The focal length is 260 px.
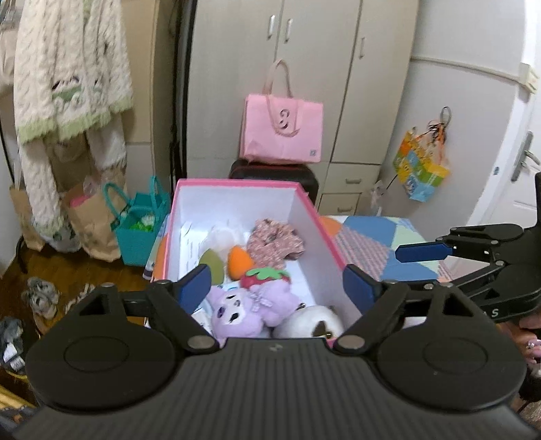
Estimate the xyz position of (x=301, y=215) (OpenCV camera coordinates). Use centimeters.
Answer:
(5.0, -0.8, 41.0)

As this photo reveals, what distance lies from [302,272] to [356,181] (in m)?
1.06

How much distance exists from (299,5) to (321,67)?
29.3 cm

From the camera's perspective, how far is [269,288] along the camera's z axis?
0.909ft

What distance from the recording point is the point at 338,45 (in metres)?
0.87

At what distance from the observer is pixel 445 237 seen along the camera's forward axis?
0.21 meters

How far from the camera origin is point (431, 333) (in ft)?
0.19

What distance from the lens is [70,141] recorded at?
34.44 inches

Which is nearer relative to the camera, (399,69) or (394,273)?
(394,273)

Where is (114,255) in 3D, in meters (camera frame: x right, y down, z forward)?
(-0.660, 0.155, 0.932)

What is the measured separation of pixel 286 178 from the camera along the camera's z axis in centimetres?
97.2

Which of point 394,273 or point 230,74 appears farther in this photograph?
point 230,74

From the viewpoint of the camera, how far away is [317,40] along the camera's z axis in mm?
843

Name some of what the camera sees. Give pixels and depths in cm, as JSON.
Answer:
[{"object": "purple plush", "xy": [248, 309], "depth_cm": 26.3}, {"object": "pink box", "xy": [237, 183], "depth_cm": 40.5}]

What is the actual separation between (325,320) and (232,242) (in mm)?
190

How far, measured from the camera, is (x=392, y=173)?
1.24 metres

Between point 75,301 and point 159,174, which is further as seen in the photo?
point 159,174

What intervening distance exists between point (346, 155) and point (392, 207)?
0.37 m
